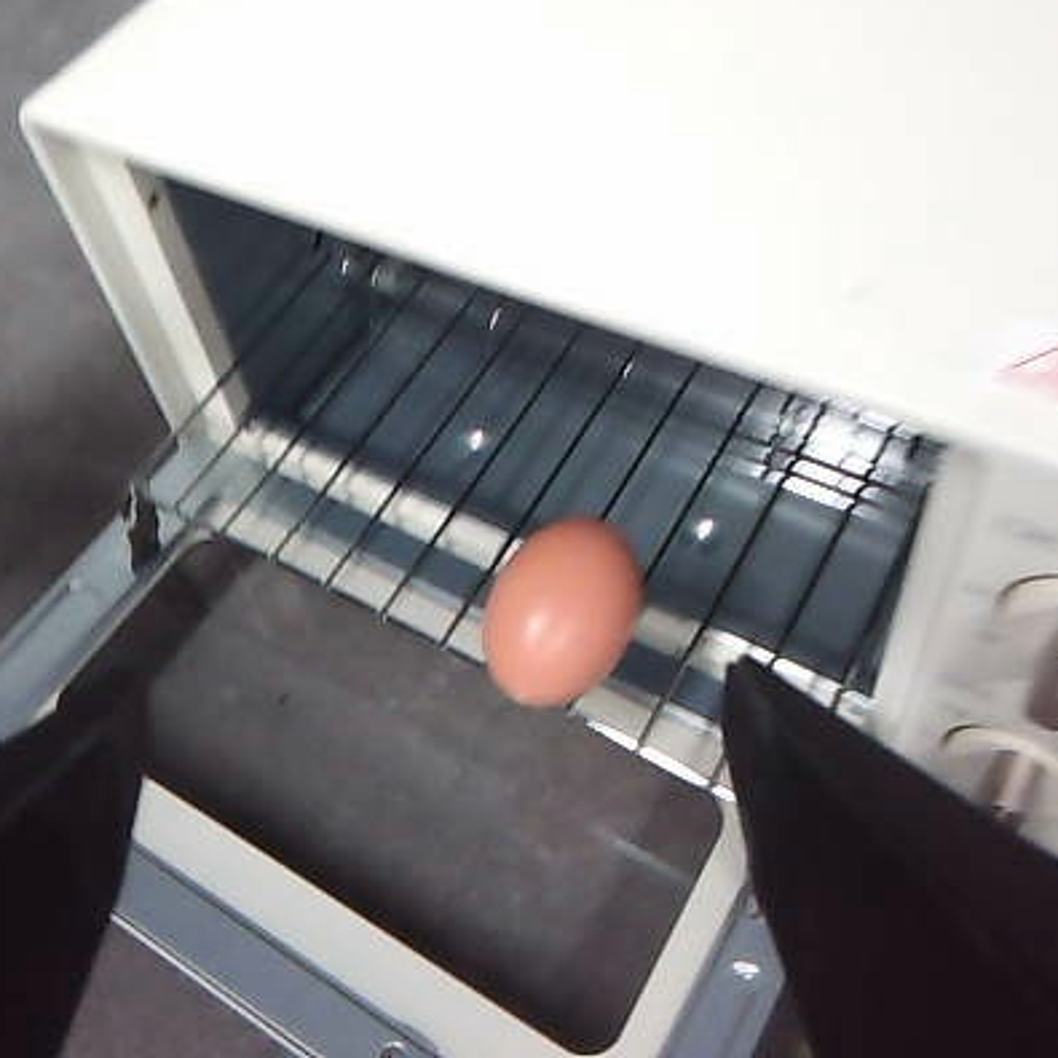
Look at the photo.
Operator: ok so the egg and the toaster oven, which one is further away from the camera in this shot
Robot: egg
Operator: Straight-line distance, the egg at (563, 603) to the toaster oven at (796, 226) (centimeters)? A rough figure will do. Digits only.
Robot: 13
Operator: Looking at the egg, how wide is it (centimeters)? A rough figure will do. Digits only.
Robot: 4
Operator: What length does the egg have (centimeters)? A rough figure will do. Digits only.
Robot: 6
